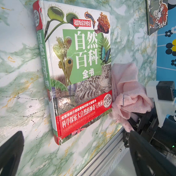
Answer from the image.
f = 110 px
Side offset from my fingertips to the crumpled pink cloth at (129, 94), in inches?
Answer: It's 5.4 inches to the right.
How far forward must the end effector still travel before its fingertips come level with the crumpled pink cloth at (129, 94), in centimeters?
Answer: Roughly 15.5 centimeters.
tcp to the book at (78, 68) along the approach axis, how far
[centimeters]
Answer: 15.0 centimeters.
